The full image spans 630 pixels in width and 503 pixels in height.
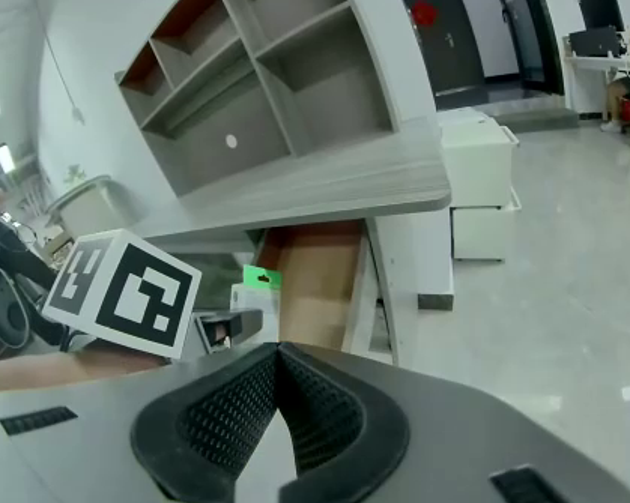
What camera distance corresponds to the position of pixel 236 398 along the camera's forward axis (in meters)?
0.076

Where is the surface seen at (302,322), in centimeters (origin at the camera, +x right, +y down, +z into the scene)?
(-1.7, 10.5, 33.3)

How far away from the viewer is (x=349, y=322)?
0.246 metres

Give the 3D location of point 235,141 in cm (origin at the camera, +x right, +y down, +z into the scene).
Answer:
(-27.2, -38.1, 70.5)

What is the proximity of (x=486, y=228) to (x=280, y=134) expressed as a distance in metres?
0.880

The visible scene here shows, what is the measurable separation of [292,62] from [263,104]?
15.4 centimetres

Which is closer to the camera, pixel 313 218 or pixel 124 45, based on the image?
pixel 313 218

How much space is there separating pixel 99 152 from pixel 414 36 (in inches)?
71.37

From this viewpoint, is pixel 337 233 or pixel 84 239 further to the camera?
pixel 337 233

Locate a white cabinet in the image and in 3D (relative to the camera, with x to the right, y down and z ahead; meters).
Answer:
(475, 198), at (0.629, -0.192, 0.793)

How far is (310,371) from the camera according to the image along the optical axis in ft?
0.282

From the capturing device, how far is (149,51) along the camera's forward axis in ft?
1.536

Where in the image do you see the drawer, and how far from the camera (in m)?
[316,271], 0.369 m

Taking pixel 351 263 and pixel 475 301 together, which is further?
pixel 475 301

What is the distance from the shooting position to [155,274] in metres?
0.121

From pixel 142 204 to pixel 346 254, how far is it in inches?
57.52

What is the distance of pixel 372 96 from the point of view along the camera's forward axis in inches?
19.14

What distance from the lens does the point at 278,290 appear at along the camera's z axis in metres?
0.288

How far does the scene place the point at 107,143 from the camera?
96.2 cm
